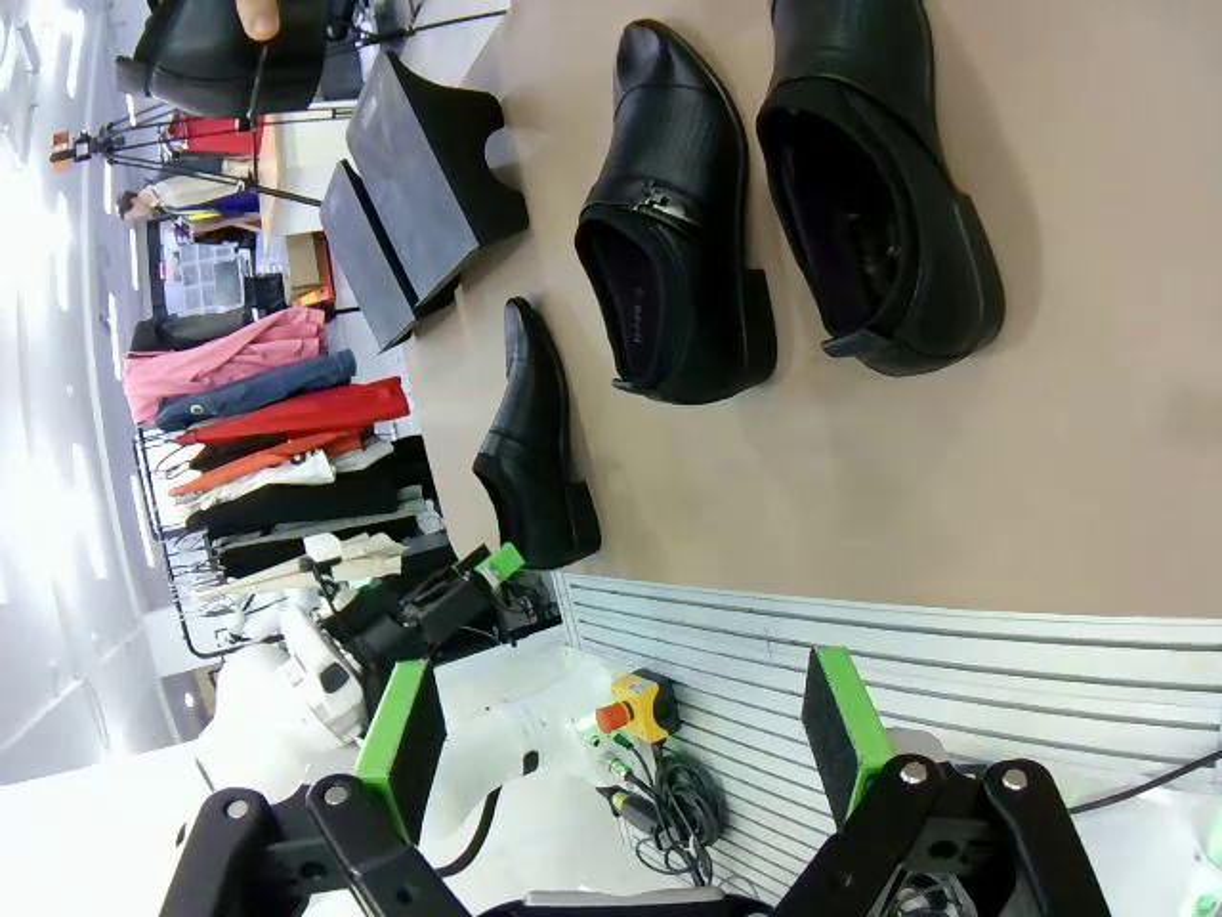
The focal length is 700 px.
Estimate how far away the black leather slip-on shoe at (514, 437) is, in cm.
69.2
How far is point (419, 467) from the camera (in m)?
2.22
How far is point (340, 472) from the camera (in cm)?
203.2
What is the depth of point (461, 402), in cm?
94.9
